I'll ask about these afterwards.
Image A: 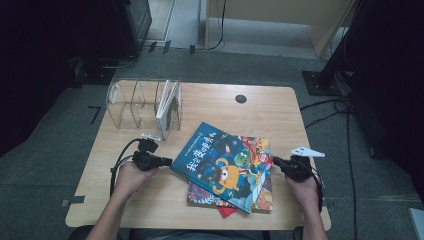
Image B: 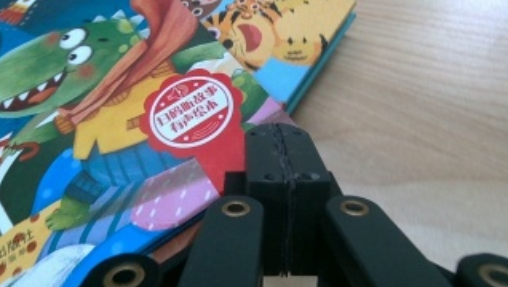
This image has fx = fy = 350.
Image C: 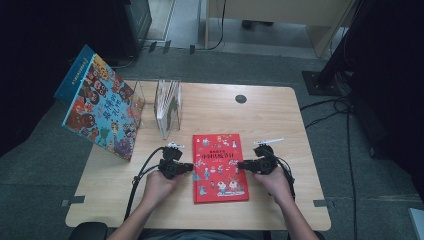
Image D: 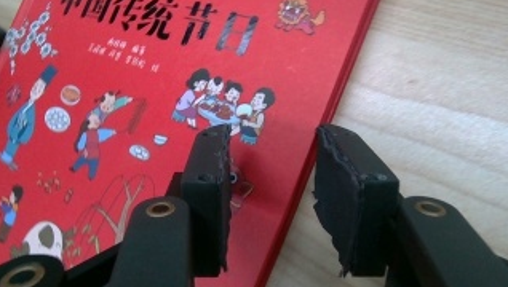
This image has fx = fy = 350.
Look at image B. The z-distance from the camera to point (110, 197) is 9.4 centimetres.
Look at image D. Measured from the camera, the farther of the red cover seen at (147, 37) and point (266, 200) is the red cover seen at (147, 37).
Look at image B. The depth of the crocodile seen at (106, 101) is 12.0 centimetres.
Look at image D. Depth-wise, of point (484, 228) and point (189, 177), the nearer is point (189, 177).
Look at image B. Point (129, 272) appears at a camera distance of 5.6 centimetres.
